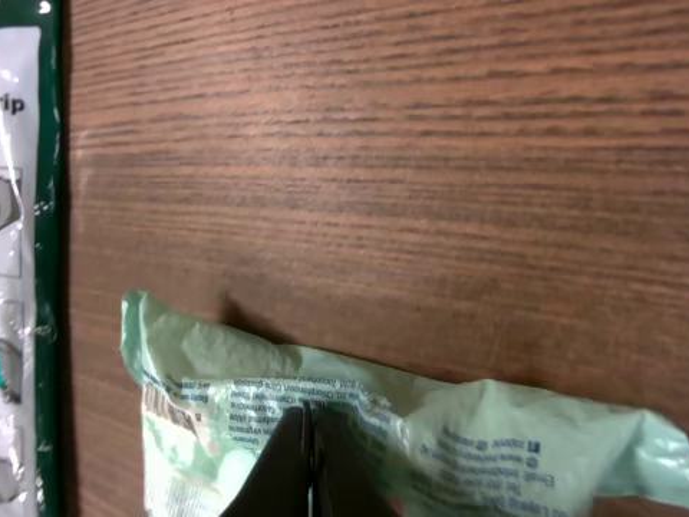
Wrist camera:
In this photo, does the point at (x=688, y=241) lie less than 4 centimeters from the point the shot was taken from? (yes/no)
no
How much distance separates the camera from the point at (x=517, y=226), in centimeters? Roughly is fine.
9
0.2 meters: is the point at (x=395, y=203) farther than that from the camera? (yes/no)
no
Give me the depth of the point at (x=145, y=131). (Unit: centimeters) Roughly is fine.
14
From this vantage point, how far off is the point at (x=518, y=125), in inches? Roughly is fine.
4
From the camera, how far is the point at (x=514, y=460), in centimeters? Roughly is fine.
9
